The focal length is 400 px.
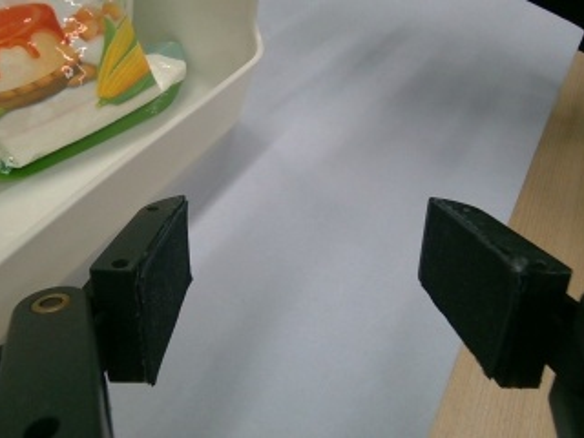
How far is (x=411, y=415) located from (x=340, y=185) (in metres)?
0.118

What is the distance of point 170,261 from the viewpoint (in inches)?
3.41

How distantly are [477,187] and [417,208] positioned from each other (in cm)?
5.1

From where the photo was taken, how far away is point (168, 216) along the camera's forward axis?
3.56 inches

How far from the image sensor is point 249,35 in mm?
194

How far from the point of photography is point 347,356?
17.1 centimetres

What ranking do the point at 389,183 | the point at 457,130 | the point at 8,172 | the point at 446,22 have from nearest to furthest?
the point at 8,172, the point at 389,183, the point at 457,130, the point at 446,22

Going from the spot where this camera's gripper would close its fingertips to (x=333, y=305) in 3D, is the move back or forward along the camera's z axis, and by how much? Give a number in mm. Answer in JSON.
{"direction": "forward", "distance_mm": 71}

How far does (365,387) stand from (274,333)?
4.4 centimetres

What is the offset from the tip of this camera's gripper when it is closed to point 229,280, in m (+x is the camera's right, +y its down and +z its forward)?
(-0.031, 0.025, 0.064)

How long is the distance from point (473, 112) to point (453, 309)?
23.9cm

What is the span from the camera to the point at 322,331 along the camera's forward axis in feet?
0.573

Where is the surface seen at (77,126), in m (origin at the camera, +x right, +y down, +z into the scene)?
(-0.101, -0.044, 0.180)

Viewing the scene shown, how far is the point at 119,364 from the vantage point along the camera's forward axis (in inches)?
2.85

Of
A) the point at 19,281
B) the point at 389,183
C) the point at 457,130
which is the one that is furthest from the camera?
the point at 457,130

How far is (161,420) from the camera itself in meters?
0.140

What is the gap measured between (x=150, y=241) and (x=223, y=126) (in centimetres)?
13.5

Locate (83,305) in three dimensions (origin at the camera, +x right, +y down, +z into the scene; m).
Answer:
(-0.037, 0.015, 0.067)

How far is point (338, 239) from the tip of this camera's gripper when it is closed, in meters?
0.094

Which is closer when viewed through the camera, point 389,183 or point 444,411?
point 444,411

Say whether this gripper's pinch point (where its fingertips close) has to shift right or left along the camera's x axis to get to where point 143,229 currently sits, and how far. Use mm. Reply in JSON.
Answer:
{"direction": "left", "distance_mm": 35}

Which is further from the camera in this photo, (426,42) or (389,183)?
(426,42)

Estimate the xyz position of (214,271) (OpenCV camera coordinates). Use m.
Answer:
(-0.035, 0.023, 0.177)

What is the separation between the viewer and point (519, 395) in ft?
0.603

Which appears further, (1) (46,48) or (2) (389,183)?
(2) (389,183)

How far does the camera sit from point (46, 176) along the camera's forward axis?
18.0 centimetres

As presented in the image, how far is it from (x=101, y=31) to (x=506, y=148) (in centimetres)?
25.9
